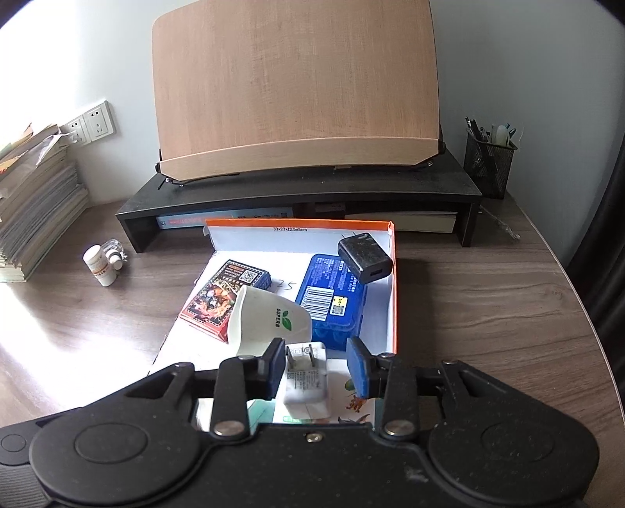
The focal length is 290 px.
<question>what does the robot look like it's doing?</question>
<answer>picking up or placing a white charger at the box</answer>
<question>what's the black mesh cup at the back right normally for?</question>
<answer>holding pens</answer>
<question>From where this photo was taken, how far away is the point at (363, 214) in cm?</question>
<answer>The camera is 34.9 cm from the point at (363, 214).</answer>
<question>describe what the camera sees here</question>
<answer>A black two-fingered gripper is over a shallow white box with orange edges holding a few small items, on a wood-grain desk with a black riser, a tilted wooden board and a stack of papers.</answer>
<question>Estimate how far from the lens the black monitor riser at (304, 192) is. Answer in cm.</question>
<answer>Its depth is about 31.4 cm.</answer>
